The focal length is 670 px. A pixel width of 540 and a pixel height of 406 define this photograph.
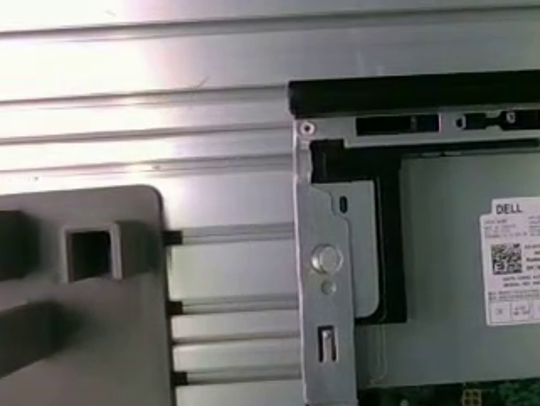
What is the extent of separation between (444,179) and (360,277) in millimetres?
44

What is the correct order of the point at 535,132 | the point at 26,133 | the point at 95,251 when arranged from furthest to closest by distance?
the point at 26,133, the point at 95,251, the point at 535,132

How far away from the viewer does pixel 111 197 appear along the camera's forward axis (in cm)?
38.7

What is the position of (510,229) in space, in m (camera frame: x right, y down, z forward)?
(0.081, 0.009, 0.217)

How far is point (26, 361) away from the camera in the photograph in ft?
1.179

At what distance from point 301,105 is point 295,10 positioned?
0.189 m

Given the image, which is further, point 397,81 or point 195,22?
point 195,22

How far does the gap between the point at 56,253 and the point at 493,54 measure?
0.272m

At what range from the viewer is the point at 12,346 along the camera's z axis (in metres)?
0.345

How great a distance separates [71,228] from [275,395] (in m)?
0.144

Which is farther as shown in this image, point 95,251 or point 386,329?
point 95,251

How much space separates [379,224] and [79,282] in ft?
0.750

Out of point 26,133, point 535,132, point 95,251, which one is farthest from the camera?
point 26,133

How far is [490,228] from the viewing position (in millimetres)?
217

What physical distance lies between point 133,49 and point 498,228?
9.93 inches

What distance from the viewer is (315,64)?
381 millimetres

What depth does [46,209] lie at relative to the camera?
0.390m

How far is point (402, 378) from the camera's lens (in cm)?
22.0

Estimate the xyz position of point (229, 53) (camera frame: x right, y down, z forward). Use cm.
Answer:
(-2.2, -8.6, 38.6)

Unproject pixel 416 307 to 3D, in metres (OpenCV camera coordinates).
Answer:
(0.049, 0.035, 0.220)

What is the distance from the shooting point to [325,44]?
381mm

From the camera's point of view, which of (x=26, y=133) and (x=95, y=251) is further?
(x=26, y=133)

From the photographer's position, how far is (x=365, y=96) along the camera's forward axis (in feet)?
0.690
